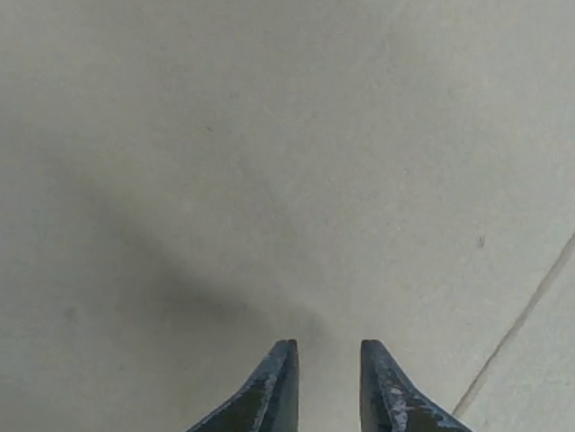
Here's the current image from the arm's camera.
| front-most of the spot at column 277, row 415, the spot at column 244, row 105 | The spot at column 277, row 415 |
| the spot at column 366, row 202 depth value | 0.17 m |
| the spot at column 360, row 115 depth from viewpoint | 0.17 m |
